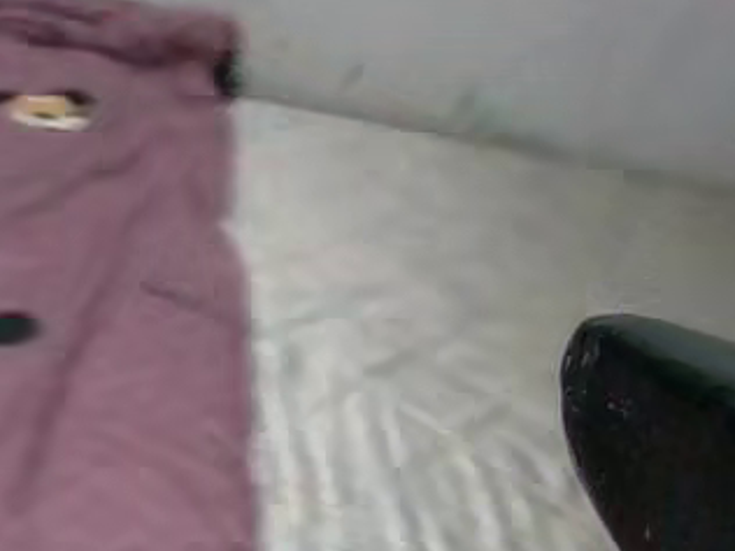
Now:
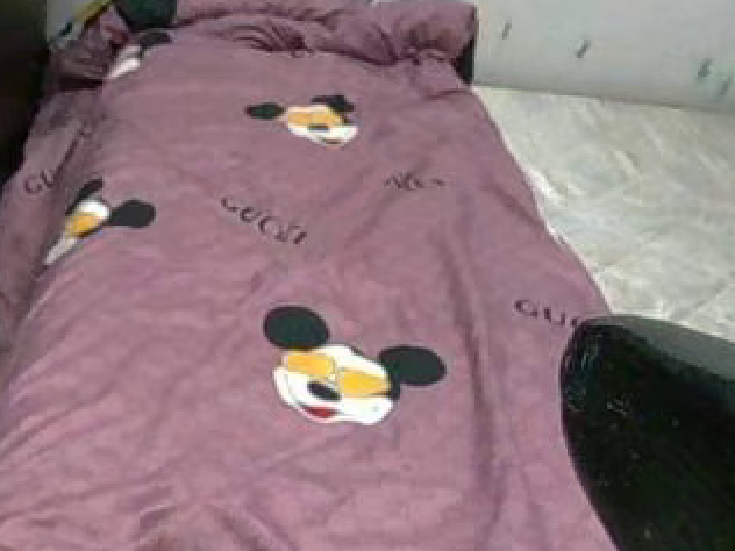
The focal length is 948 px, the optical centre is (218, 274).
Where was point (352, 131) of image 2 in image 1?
[78, 123]
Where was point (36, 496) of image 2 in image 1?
out of view
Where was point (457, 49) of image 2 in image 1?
[214, 58]
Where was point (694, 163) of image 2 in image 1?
[425, 186]
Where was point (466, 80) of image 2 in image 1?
[227, 89]
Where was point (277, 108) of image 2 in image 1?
[10, 95]
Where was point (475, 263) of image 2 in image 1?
[128, 247]
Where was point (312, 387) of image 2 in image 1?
out of view
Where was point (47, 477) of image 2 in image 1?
out of view
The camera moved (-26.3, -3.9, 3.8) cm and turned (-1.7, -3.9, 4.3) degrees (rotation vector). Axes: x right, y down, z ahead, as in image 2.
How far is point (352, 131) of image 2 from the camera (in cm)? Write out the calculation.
In image 1: (78, 123)
Lens distortion: small
With the camera's turn undone = (78, 123) rotated by (1.7, 3.9, -4.3) degrees = (131, 104)
Disparity in x = 131 - 352 = -221 px
Pixels from centre = 131 - 218 = -87 px
Depth = (focal length * move right - pixels from centre * move ahead) / disparity = (948 * (-26.3) - (-87) * 3.8) / (-221) = (-24932.4 - (-330.6)) / (-221) = -24601.8 / (-221) = 111.3 cm
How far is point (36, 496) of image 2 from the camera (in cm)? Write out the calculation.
In image 1: out of view, so can't triangulate
Estimated depth ~ 58.5 cm
